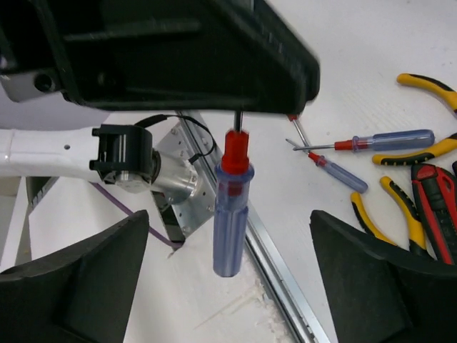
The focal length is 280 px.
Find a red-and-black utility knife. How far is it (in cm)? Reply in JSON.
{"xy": [433, 184], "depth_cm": 27.7}
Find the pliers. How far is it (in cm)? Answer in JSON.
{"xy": [413, 80], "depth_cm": 31.4}
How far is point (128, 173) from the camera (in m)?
0.367
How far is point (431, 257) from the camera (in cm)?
27.5
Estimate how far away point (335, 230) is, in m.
0.114
